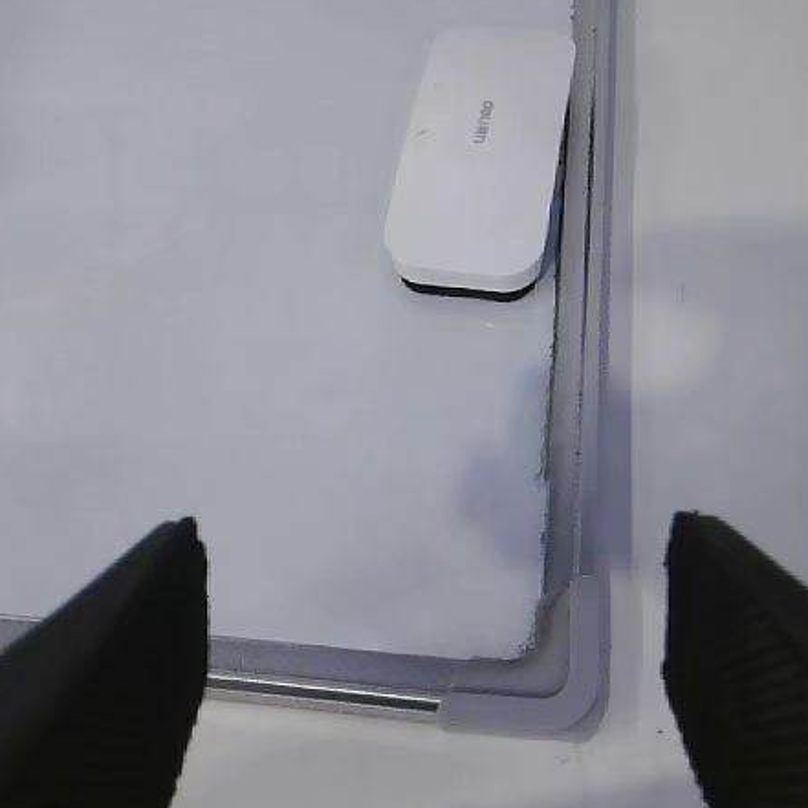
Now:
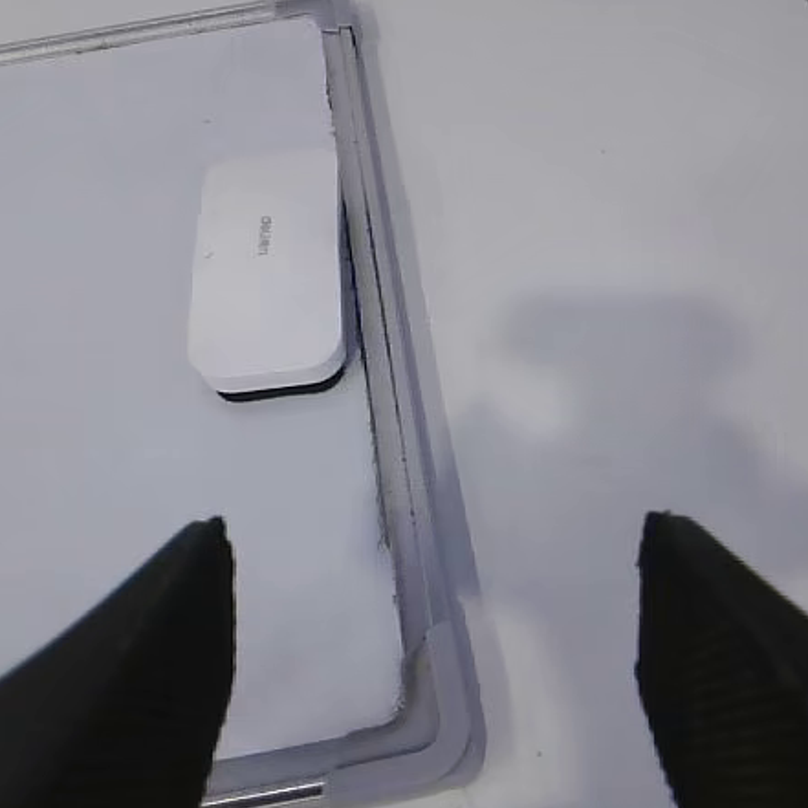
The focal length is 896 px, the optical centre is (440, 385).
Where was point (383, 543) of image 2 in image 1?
[542, 477]
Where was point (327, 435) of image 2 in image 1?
[504, 349]
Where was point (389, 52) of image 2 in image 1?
out of view
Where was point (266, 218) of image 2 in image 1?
[488, 103]
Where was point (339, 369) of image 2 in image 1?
[531, 282]
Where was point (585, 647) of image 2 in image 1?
hidden
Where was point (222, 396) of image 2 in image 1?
[407, 285]
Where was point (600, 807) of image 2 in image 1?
hidden
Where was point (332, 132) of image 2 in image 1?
[571, 16]
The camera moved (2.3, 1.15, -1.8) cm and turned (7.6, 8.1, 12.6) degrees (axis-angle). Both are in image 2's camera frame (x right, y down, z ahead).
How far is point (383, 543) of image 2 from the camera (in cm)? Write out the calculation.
Same point in image 1: (542, 477)
Lens distortion: small
With the camera's turn undone = (542, 477) rotated by (-7.6, -8.1, -12.6) degrees = (448, 586)
Disparity in x = 448 - 383 = 65 px
Pixels from centre = 448 - 440 = 8 px
Depth = (focal length × move right - pixels from centre × move ahead) / disparity = (896 × 2.3 - 8 × (-1.8)) / 65 = (2060.8 - (-14.4)) / 65 = 2075.2 / 65 = 31.9 cm
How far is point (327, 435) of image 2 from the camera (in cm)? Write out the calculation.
Same point in image 1: (504, 349)
Lens distortion: small
With the camera's turn undone = (504, 349) rotated by (-7.6, -8.1, -12.6) degrees = (382, 468)
Disparity in x = 382 - 327 = 55 px
Pixels from centre = 382 - 440 = -58 px
Depth = (focal length × move right - pixels from centre × move ahead) / disparity = (896 × 2.3 - (-58) × (-1.8)) / 55 = (2060.8 - 104.4) / 55 = 1956.4 / 55 = 35.6 cm
